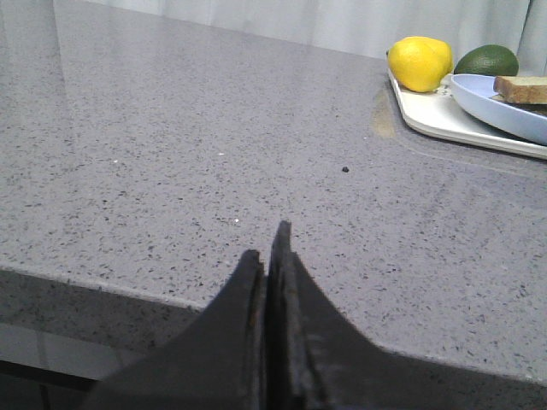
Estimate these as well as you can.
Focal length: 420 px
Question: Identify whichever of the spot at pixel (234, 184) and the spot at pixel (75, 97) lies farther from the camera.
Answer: Probably the spot at pixel (75, 97).

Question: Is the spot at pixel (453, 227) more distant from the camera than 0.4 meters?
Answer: No.

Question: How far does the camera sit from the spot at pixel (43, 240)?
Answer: It's about 0.207 meters away.

